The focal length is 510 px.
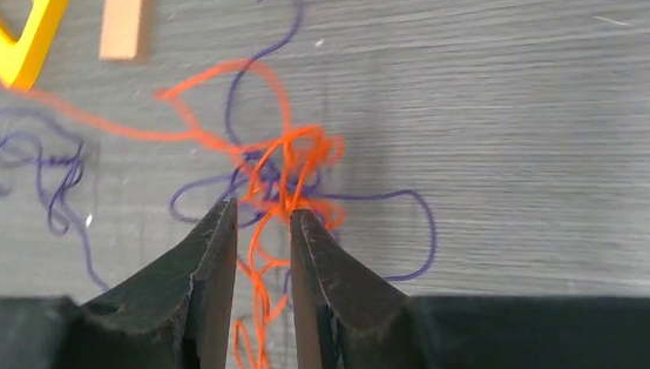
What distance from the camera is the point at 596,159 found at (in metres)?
0.23

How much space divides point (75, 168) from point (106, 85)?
5.5 centimetres

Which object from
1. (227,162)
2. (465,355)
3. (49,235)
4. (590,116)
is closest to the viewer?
(465,355)

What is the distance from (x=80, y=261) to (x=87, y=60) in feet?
0.41

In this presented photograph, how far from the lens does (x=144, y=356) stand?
4.7 cm

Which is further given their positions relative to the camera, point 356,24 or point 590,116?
point 356,24

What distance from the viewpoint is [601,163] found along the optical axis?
0.23 meters

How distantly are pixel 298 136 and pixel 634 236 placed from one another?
154 millimetres

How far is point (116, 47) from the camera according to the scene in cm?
28.0

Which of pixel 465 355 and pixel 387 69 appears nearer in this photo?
pixel 465 355

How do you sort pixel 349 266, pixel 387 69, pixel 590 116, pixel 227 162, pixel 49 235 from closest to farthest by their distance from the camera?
pixel 349 266 < pixel 590 116 < pixel 387 69 < pixel 227 162 < pixel 49 235

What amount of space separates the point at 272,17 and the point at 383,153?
0.313ft

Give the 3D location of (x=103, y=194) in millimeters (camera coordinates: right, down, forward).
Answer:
(-134, 6, 295)

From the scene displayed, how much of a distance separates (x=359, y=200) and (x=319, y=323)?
18.4 centimetres

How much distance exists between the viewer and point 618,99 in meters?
0.23

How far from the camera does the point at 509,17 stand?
0.783 feet

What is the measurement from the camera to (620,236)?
0.23m

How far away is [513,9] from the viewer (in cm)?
23.8

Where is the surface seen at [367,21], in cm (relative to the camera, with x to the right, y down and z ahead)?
(2.1, -8.2, 25.6)

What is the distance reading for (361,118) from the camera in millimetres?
255

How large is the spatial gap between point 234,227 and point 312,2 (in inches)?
6.51

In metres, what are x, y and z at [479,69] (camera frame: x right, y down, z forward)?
(0.071, -0.054, 0.242)

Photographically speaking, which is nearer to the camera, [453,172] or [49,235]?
[453,172]
